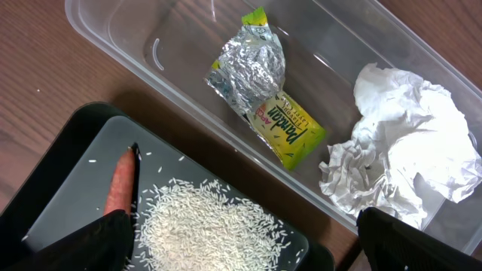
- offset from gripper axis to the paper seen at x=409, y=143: Right: 142 mm / down: 24 mm
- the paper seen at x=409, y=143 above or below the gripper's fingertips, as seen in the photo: Above
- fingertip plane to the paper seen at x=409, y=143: 112 mm
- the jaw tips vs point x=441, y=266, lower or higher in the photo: Higher
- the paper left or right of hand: Right
